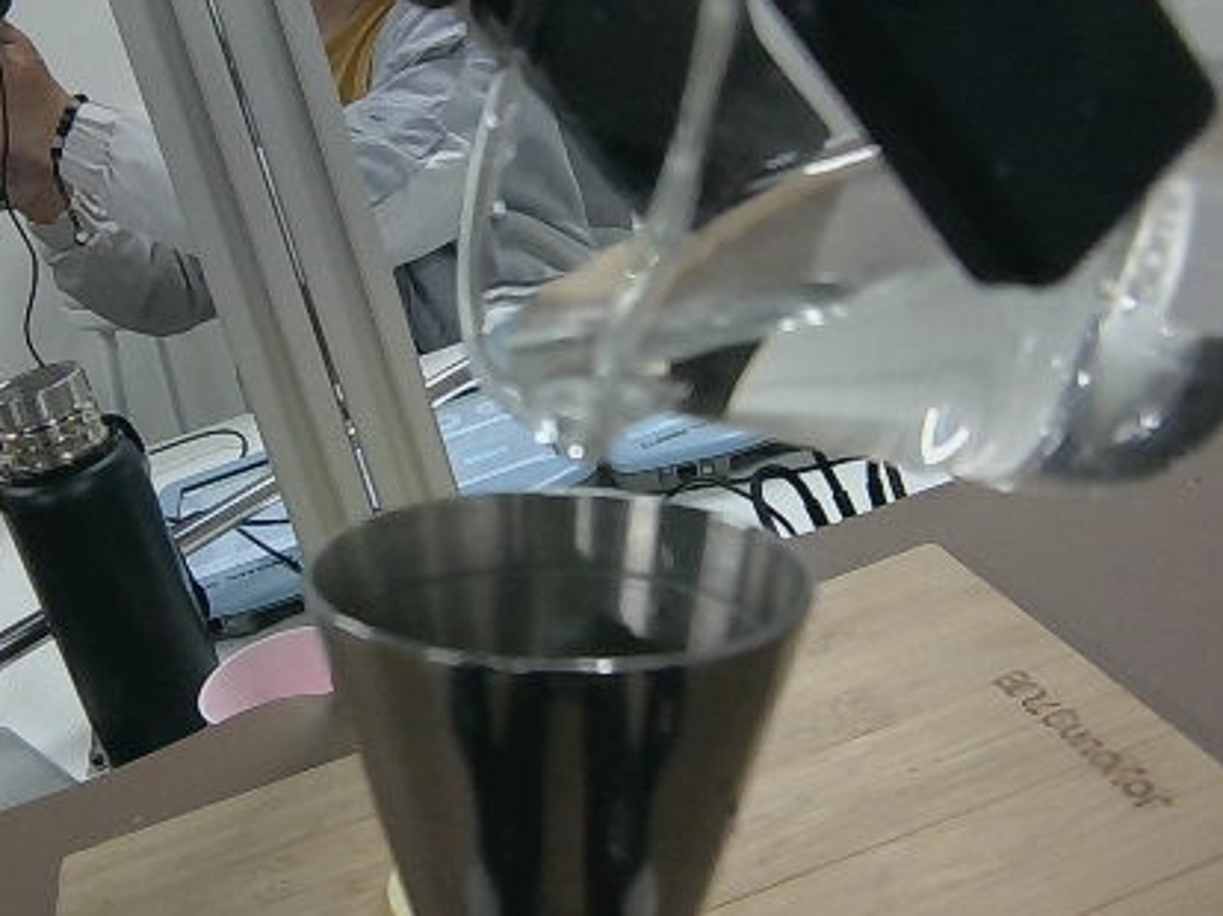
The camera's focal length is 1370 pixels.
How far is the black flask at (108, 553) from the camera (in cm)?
64.1
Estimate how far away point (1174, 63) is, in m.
0.129
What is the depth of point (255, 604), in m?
0.821
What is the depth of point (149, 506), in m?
0.671
